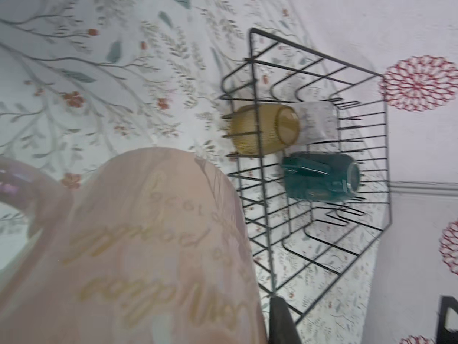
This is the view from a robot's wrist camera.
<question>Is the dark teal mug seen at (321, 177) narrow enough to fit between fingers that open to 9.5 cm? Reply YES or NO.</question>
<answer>YES</answer>
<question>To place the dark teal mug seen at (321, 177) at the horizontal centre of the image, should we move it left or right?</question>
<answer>Left</answer>
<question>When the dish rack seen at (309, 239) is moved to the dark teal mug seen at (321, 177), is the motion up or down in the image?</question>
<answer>Up</answer>
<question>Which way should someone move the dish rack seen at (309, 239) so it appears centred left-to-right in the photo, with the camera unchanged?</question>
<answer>Left</answer>
